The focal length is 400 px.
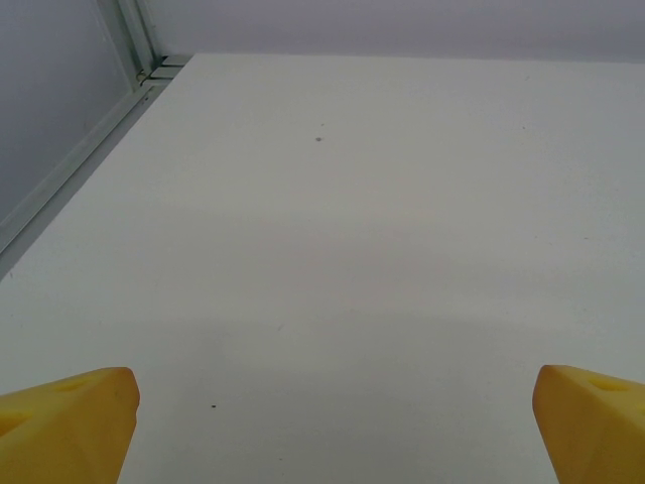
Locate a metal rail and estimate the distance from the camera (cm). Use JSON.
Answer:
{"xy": [71, 171], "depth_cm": 29.9}

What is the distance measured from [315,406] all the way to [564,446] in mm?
96

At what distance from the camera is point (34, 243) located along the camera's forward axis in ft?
0.735

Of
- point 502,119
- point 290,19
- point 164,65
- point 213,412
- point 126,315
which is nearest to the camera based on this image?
point 213,412

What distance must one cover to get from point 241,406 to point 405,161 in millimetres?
187

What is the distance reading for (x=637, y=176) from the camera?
9.96 inches

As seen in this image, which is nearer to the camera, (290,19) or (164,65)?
(290,19)

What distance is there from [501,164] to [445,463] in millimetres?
195

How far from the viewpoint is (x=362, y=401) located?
15.9 cm

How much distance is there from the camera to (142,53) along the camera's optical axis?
389 millimetres

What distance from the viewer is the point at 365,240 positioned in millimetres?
220

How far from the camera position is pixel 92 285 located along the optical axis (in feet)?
0.664

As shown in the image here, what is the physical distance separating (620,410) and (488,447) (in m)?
0.092

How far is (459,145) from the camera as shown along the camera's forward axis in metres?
0.281

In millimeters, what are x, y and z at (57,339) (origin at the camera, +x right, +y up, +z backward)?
(-122, -45, -182)

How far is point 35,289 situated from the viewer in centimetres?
20.1

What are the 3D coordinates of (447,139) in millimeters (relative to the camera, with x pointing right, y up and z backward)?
(93, 74, -287)

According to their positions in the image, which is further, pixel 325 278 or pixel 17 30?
pixel 17 30
